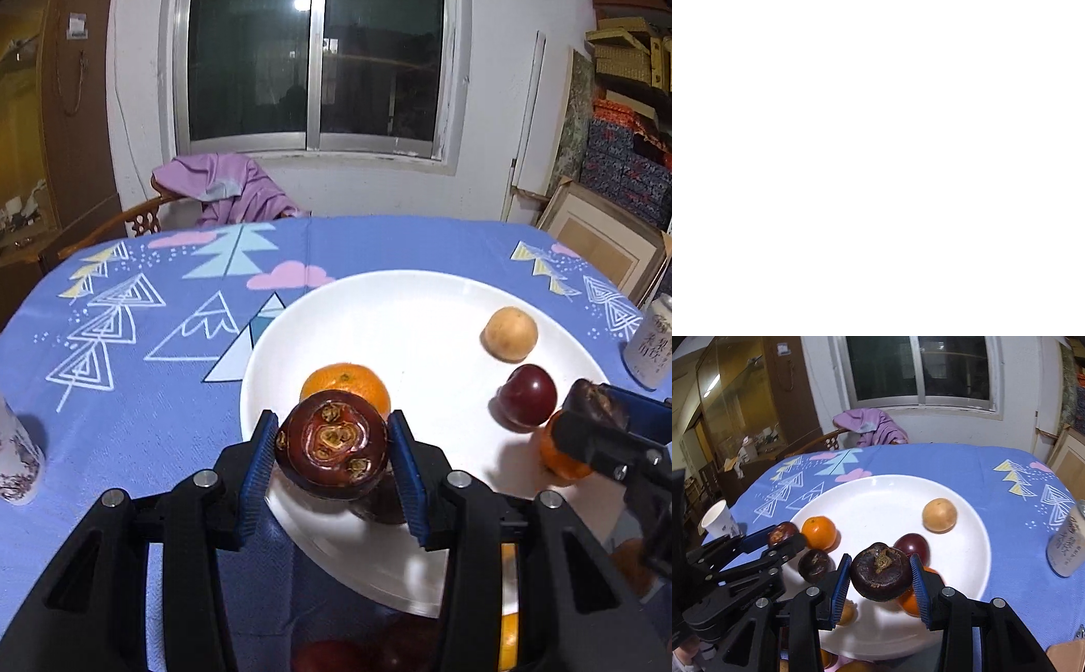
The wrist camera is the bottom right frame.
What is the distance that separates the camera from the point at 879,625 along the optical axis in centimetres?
13.7

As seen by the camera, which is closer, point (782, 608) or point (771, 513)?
point (782, 608)

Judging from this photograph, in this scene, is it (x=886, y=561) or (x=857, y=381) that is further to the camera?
(x=857, y=381)

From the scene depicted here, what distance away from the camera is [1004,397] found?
2.571ft

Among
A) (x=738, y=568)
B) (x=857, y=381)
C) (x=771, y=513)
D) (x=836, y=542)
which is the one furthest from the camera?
(x=857, y=381)

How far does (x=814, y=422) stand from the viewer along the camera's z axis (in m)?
1.22

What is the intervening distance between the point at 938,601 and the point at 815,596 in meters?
0.06

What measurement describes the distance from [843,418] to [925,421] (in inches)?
21.87

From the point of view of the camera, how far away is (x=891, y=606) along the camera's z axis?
152 millimetres

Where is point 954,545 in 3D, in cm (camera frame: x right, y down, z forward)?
(9.1, 4.9, 19.3)

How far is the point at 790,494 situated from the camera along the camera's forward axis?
1.203ft

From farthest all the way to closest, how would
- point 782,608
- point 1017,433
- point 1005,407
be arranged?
point 1017,433, point 1005,407, point 782,608

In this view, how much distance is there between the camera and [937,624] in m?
0.06

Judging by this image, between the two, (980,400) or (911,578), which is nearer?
(911,578)

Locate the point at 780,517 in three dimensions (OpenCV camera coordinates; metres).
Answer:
(-0.193, 0.025, 0.308)

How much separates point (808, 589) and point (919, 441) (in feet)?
4.17

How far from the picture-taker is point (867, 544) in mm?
221

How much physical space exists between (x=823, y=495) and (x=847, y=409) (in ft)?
4.01

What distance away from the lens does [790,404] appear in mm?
946

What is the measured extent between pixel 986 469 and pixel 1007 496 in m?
0.09

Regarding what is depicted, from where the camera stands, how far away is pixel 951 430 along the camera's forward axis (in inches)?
42.31

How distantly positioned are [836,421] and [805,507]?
2.990 ft

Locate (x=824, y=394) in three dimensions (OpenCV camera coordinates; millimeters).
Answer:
(-417, -851, 1116)
